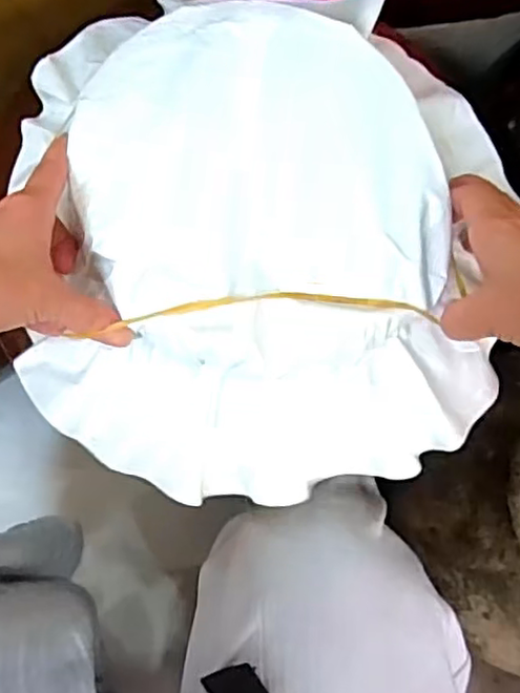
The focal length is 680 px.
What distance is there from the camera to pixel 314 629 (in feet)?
1.25

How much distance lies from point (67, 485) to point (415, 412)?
44.1cm

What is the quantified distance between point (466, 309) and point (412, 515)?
9.70 inches

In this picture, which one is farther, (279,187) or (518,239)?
(279,187)

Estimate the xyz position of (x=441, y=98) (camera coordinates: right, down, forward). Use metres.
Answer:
(0.113, -0.156, 0.430)

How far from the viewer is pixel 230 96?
36.5 cm

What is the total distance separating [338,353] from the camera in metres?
0.34

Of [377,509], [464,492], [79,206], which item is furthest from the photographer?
[464,492]

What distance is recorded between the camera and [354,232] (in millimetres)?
355

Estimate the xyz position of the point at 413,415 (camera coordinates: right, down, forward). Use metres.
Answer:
(0.085, 0.038, 0.387)

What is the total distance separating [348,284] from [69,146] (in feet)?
0.54

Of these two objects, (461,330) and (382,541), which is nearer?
(461,330)

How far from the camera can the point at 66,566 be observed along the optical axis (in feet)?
1.70

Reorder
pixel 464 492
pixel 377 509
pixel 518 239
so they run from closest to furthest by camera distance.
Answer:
pixel 518 239 → pixel 377 509 → pixel 464 492

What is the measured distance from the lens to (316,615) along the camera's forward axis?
1.257ft

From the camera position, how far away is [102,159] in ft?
1.14

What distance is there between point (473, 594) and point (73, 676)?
0.28m

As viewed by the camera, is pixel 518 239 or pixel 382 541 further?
pixel 382 541

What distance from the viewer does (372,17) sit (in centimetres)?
41.5

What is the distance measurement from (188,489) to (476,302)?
17.1 centimetres

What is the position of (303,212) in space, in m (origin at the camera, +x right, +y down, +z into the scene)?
(0.022, -0.071, 0.358)

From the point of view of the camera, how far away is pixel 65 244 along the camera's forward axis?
1.195 feet

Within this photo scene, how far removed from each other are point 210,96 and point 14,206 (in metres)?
0.12
